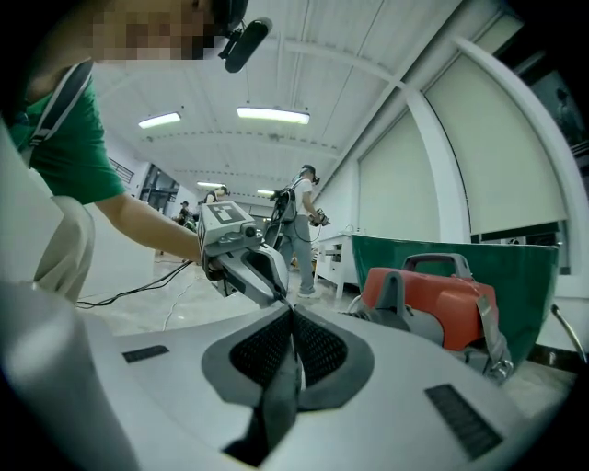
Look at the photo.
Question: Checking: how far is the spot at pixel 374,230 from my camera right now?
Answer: ~1.97 m

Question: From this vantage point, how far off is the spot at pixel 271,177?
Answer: ~4.43 m

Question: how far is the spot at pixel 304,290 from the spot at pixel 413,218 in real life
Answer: ~1.47 m

